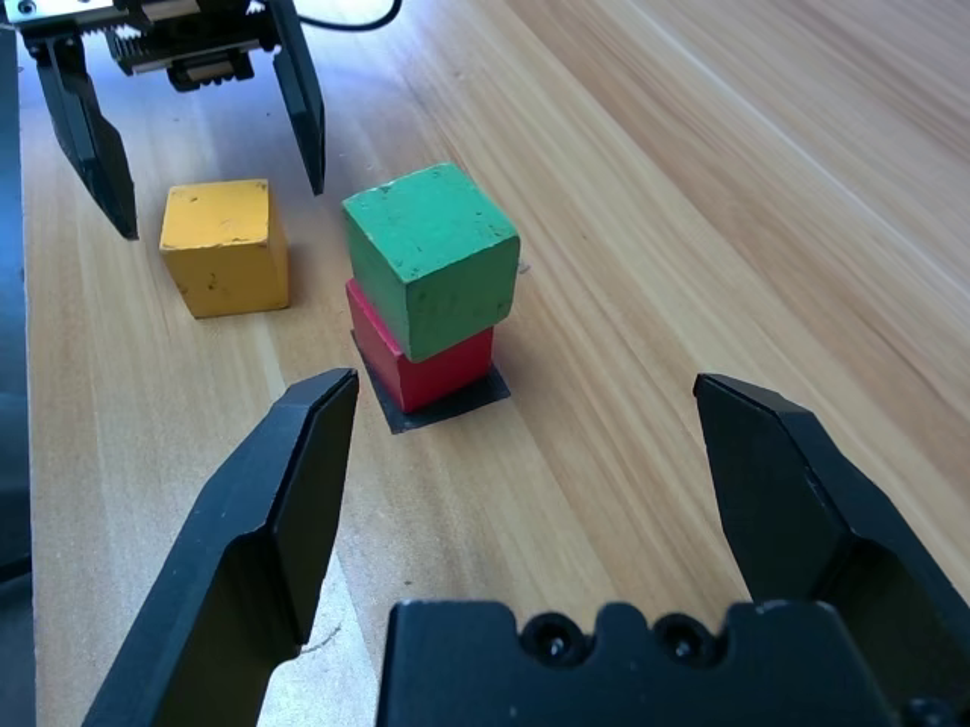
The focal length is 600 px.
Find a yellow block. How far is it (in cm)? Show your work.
Pixel: (223, 243)
Opposite edges: (216, 184), (230, 312)
Size in pixels = √((230 − 216)² + (312 − 184)²) = 129 px
Real size ≈ 5.4 cm
Depth = focal length × real size / size in pixels = 600 × 5.4 / 129 = 25.1 cm
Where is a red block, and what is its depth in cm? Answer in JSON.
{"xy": [416, 385], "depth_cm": 22.3}
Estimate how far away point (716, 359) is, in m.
0.25
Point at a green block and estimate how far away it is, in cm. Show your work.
Pixel: (432, 246)
Opposite edges: (398, 179), (475, 333)
Size in pixels = √((475 − 398)² + (333 − 179)²) = 172 px
Real size ≈ 5.7 cm
Depth = focal length × real size / size in pixels = 600 × 5.7 / 172 = 19.9 cm
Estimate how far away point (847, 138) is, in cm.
34.9
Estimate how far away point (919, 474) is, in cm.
22.1
